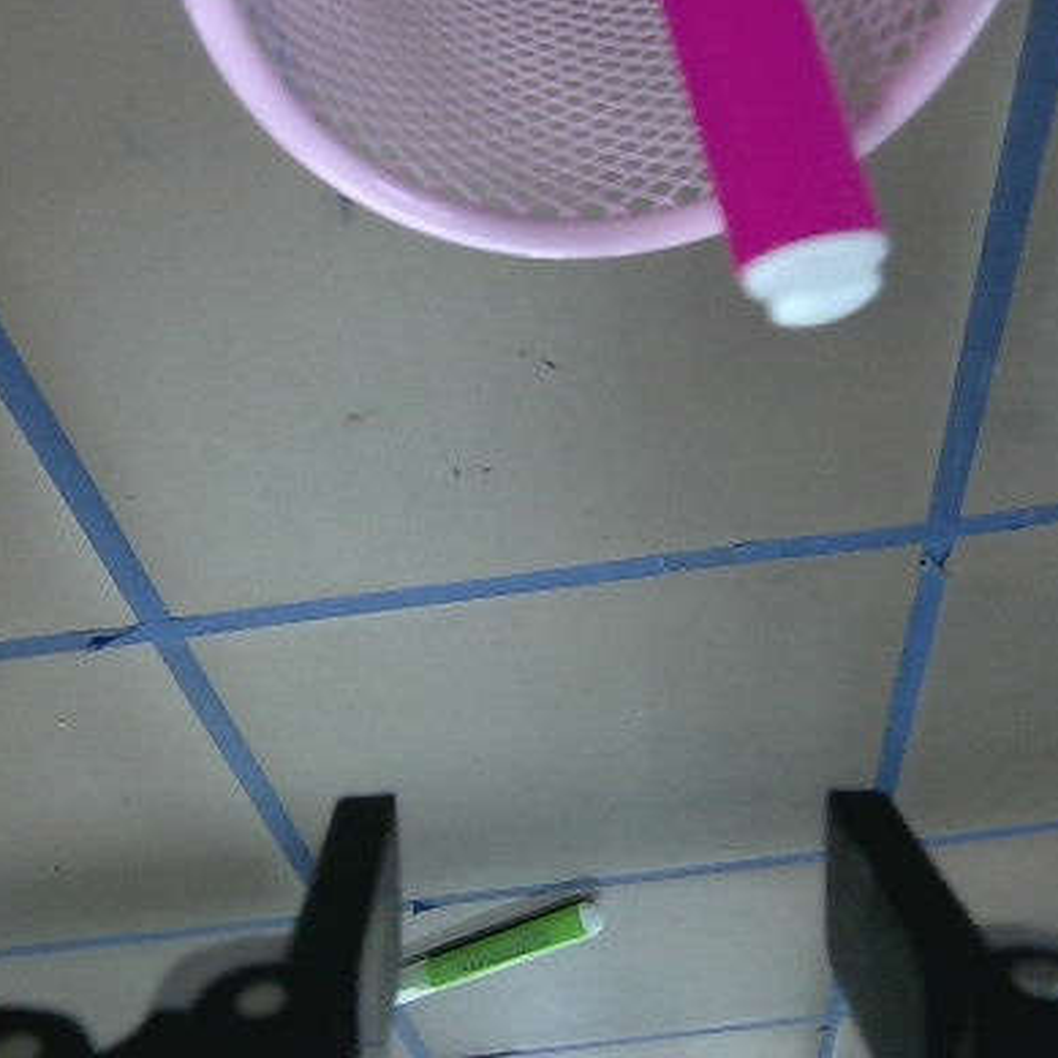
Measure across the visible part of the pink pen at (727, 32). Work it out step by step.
True span ≈ 1.3 cm
Endpoints: (676, 48), (806, 9)
Span in the image = √((806 - 676)² + (48 - 9)²) = 136 px
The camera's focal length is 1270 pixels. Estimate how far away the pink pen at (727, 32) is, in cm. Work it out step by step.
Distance from the camera = focal length × true span / span in the image = 1270 × 1.3 / 136 = 12.1 cm
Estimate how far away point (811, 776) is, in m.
0.50
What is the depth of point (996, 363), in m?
0.33
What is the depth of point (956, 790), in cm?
52.0
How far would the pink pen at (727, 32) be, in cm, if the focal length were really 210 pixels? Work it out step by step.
Distance from the camera = focal length × true span / span in the image = 210 × 1.3 / 136 = 2.0 cm
